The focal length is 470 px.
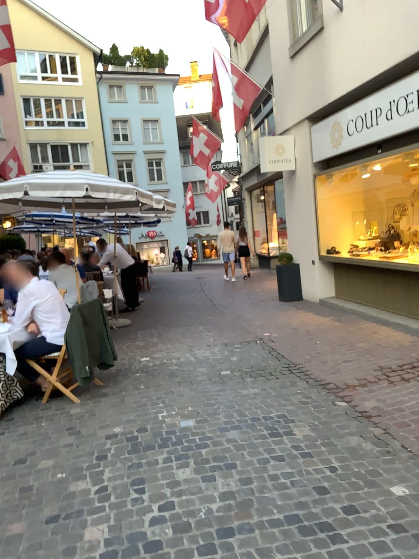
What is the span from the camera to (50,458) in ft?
10.4

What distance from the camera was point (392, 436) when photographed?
317 centimetres

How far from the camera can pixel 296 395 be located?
13.1 ft

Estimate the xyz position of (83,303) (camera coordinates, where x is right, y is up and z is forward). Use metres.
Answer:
(-1.18, -0.28, 4.38)

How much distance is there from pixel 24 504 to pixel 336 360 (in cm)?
322

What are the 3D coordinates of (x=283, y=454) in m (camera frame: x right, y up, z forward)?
(0.48, -1.14, 2.95)

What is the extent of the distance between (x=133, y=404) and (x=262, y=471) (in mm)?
1589

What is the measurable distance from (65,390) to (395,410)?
8.99 feet

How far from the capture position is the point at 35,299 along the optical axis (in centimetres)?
432

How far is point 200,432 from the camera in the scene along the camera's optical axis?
3.32m

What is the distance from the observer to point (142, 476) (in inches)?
110

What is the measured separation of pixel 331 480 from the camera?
2625mm

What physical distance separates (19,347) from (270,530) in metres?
2.87

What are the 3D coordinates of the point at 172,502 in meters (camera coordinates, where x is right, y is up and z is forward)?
(-0.19, -1.22, 2.50)

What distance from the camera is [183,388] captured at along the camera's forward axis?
4309mm

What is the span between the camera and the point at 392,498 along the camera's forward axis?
244cm

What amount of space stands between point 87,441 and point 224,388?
4.46 ft
